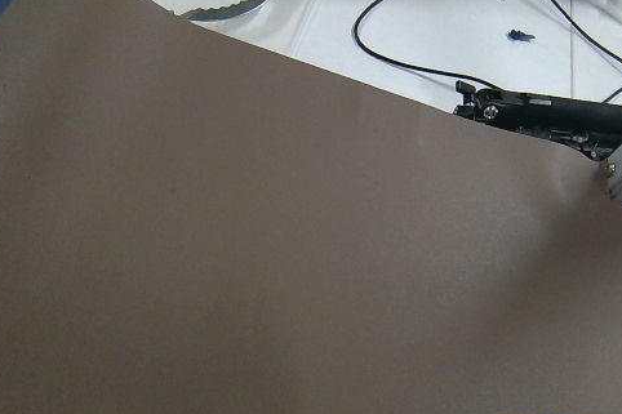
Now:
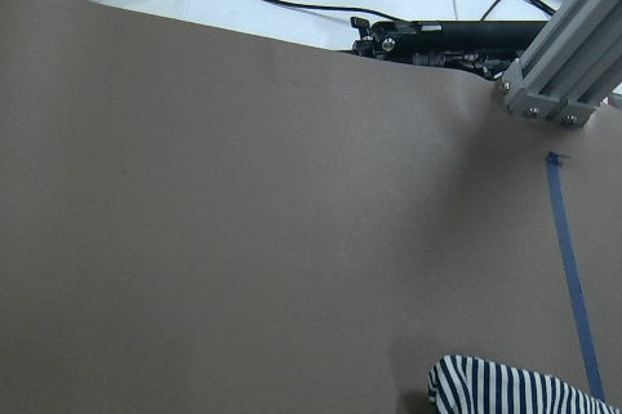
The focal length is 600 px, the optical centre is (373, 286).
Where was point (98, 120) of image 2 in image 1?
[165, 134]
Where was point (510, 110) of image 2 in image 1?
[612, 194]
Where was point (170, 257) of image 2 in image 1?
[201, 284]
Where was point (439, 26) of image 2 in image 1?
[549, 101]
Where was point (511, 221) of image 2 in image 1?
[594, 316]
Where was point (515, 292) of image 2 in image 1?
[586, 399]
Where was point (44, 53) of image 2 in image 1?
[131, 62]
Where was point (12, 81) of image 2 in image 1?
[92, 83]
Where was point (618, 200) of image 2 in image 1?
out of view
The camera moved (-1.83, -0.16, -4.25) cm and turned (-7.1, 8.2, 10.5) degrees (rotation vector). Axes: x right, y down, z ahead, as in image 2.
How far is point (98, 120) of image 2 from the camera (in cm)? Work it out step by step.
In image 1: (165, 134)
Lens distortion: small
With the camera's turn undone = (165, 134) rotated by (7.1, -8.2, -10.5) degrees = (18, 93)
Parallax in x = 18 - 98 = -80 px
Pixels from centre = 18 - 373 = -355 px
Depth = (focal length · move right - pixels from centre · move ahead) / parallax = (600 · (-1.83) - (-355) · (-4.25)) / (-80) = (-1098 - 1508.75) / (-80) = -2606.75 / (-80) = 32.6 cm
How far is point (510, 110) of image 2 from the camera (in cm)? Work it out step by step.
In image 1: (612, 194)
Lens distortion: small
With the camera's turn undone = (612, 194) rotated by (7.1, -8.2, -10.5) degrees = (496, 88)
Parallax in y = 88 - 110 = -22 px
Pixels from centre = 88 - 286 = -198 px
Depth = (focal length · move down - pixels from centre · move ahead) / parallax = (600 · (-0.16) - (-198) · (-4.25)) / (-22) = (-96 - 841.5) / (-22) = -937.5 / (-22) = 42.6 cm
